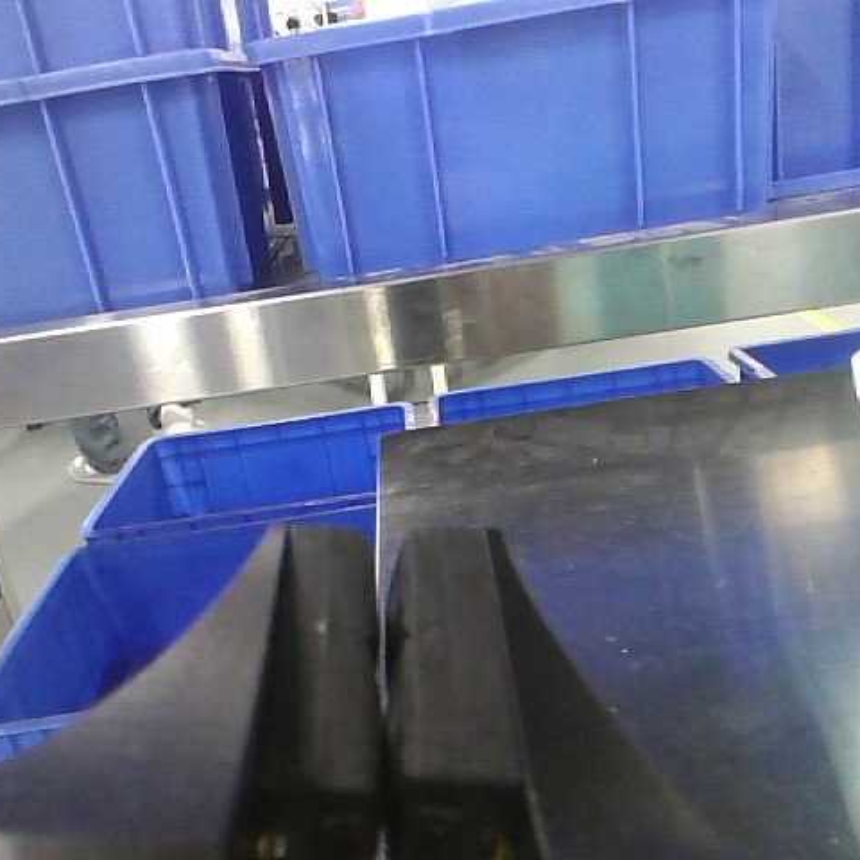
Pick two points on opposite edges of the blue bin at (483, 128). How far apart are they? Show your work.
True size ≈ 32.4 cm
Endpoints: (283, 160), (773, 84)
Apparent size = √((773 − 283)² + (160 − 84)²) = 496 px
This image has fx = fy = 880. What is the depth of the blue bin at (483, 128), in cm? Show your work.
Distance from the camera = focal length × true size ÷ apparent size = 880 × 32.4 ÷ 496 = 57.5 cm
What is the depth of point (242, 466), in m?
1.382
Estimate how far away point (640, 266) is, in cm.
55.1
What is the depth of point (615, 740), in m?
0.078
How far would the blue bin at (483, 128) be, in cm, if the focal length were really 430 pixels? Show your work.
Distance from the camera = focal length × true size ÷ apparent size = 430 × 32.4 ÷ 496 = 28.1 cm
